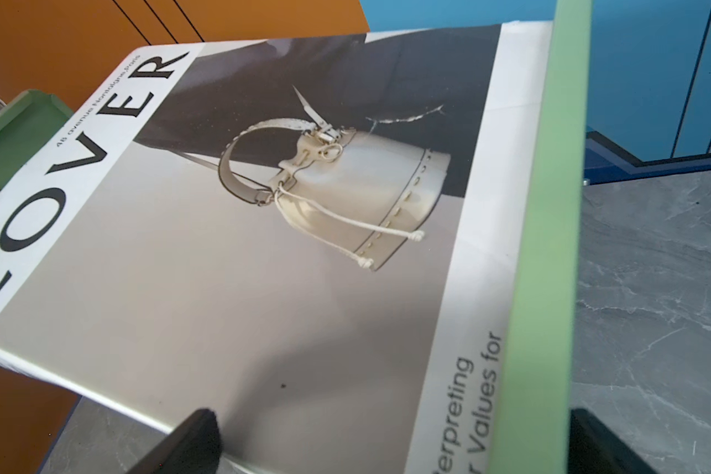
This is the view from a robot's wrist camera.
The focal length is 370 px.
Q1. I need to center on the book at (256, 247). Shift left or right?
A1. Left, as far as I can tell.

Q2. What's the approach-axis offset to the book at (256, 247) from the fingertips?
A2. About 1.9 in.

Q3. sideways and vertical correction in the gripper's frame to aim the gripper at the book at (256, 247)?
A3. Go 1.7 in left and 0.8 in up.

